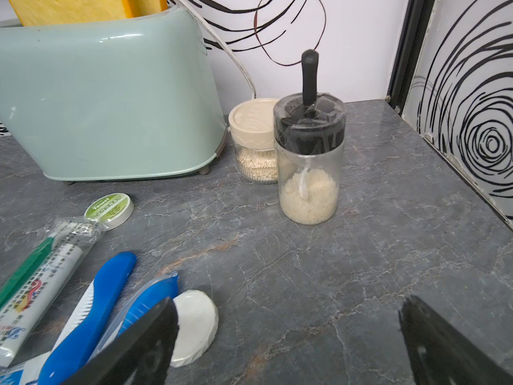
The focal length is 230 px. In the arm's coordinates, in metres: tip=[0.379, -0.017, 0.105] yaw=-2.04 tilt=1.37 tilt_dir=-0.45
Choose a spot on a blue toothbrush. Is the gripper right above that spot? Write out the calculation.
Blue toothbrush: at (80, 335)
Going straight down, the gripper lands at: (298, 379)
Error right in the picture: about -0.162 m
Error up in the picture: about 0.022 m
Picture right, in the arm's axes = (cos(yaw), sin(yaw)) = (cos(-2.04), sin(-2.04)) = (-0.452, -0.892)
Picture up, in the arm's axes = (-sin(yaw), cos(yaw)) = (0.892, -0.452)
Move = error right * picture right + error up * picture up = -0.162 * (-0.452, -0.892) + 0.022 * (0.892, -0.452) = (0.093, 0.135) m
Goal = tip + move = (0.379, -0.017) + (0.093, 0.135) = (0.472, 0.118) m
Length of the move = sqrt(0.093^2 + 0.135^2) = 0.164 m
Lined up (within 0.02 m)? 0.164 >= 0.02, so no
